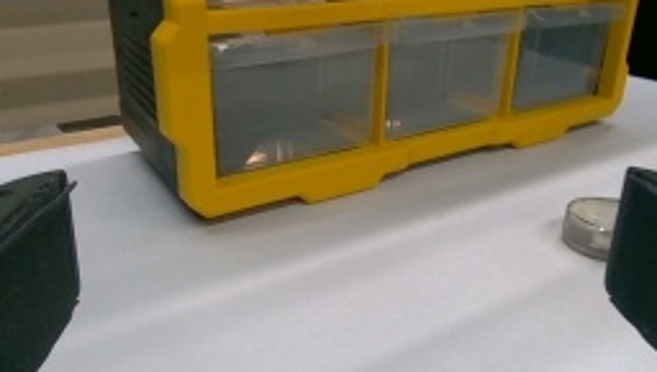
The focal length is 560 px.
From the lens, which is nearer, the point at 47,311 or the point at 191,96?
the point at 47,311

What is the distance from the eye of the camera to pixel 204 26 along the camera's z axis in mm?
267

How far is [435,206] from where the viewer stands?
34.8 centimetres

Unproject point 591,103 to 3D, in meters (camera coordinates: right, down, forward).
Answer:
(0.213, -0.068, 0.471)

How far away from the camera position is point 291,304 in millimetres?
255

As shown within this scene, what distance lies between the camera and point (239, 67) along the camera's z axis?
0.985ft

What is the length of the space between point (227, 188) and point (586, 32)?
32.5cm

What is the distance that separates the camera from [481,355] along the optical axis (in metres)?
0.229

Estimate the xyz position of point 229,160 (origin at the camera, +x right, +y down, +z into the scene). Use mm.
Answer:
(-57, -15, 316)

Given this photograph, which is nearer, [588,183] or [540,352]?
[540,352]

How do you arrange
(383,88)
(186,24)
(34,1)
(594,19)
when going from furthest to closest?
(34,1) → (594,19) → (383,88) → (186,24)

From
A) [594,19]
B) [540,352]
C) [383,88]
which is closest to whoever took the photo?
[540,352]

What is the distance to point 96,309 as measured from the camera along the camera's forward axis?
24.5 cm

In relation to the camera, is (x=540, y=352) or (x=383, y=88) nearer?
(x=540, y=352)

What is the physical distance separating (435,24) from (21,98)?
49.16 inches

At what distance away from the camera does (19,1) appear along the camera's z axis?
121.3 centimetres

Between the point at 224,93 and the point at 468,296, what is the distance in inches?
6.36

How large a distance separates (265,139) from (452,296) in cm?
13.6

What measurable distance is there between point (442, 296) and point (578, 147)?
24.3cm

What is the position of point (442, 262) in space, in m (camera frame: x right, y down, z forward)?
(0.057, 0.039, 0.290)

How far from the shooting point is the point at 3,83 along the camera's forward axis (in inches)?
49.43

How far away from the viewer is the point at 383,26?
332 millimetres

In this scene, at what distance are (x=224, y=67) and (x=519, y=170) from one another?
9.00 inches
